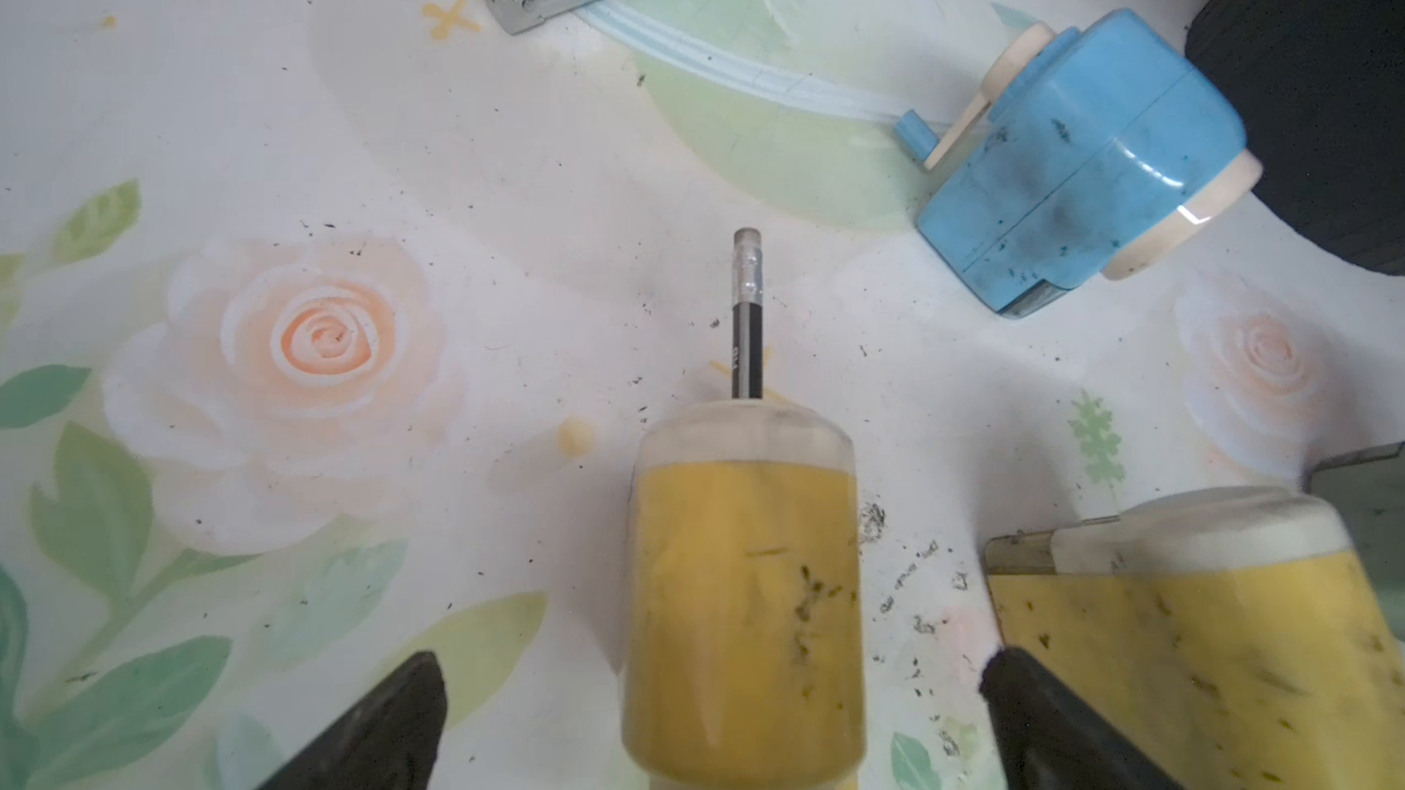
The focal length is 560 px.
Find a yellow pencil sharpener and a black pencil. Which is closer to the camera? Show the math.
Yellow pencil sharpener: pixel (742, 621), depth ≈ 9.4 cm
Black pencil: pixel (747, 320), depth ≈ 13.6 cm
Comparison: 9.4 < 13.6
Closer to the camera: yellow pencil sharpener
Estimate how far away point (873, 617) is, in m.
0.18
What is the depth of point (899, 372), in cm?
21.4
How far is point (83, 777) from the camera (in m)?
0.14
